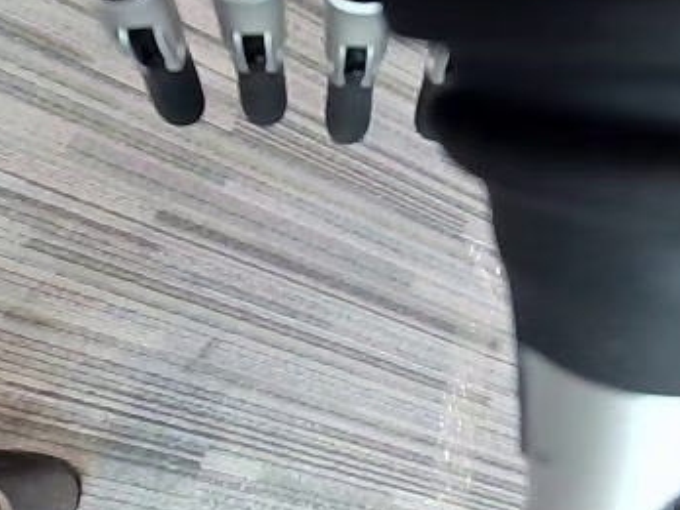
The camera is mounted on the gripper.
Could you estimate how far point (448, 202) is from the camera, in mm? Around 669 mm
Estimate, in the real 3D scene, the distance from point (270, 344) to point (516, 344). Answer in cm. Around 52.5 cm
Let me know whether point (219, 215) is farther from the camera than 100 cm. No
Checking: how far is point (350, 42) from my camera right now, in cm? Around 14.2 cm
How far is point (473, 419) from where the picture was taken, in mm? Around 640 mm
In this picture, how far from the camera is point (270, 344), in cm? Around 57.3 cm
